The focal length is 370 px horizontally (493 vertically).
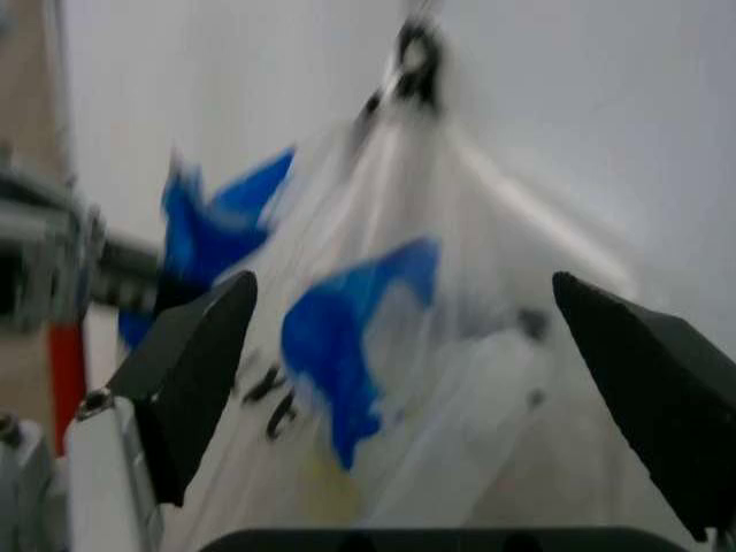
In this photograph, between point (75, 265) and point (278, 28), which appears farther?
point (278, 28)

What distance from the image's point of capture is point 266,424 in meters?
0.360

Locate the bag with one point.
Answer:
(368,346)

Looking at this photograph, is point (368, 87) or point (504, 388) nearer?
point (504, 388)

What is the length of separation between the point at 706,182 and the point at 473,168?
12.9 cm

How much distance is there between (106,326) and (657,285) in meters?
0.817

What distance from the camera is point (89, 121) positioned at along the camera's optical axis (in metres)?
0.680

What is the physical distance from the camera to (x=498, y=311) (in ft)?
0.832

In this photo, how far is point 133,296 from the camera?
187 mm

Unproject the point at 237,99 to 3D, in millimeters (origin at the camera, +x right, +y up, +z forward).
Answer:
(-146, 156, 437)

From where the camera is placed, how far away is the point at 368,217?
307 mm

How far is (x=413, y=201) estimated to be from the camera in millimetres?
292

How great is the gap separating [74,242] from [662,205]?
1.004 feet

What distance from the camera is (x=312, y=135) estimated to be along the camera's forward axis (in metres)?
0.372

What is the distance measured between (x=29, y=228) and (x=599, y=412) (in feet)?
0.946

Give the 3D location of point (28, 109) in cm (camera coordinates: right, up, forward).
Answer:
(-143.9, 54.3, 160.7)

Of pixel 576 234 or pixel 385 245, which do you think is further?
pixel 385 245

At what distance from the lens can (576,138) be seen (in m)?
0.239
